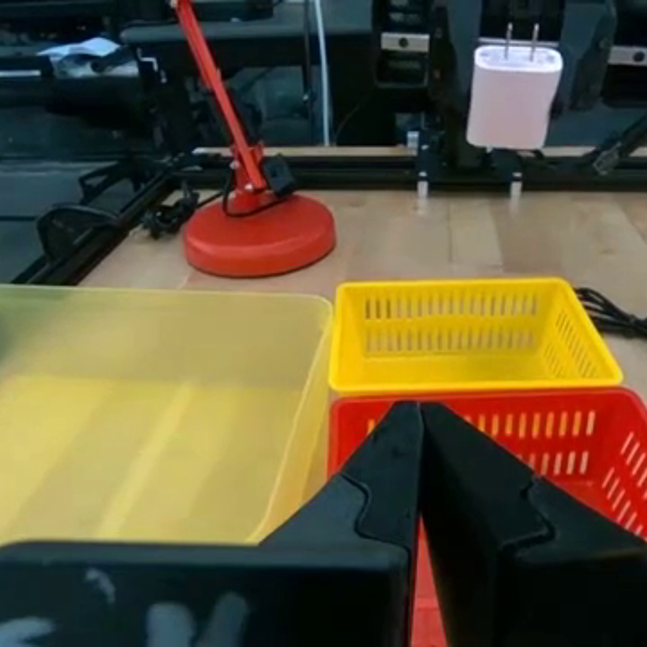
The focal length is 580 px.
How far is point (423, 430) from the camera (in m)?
0.090
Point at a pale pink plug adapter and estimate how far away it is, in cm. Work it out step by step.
Pixel: (516, 74)
Opposite edges: (471, 93), (553, 101)
Span in pixels = √((553 − 471)² + (101 − 93)²) = 82 px
Physical span ≈ 4.1 cm
Distance = focal length × physical span ÷ span in pixels = 580 × 4.1 ÷ 82 = 29.0 cm
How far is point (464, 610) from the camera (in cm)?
8.0
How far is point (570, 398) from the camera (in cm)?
28.9
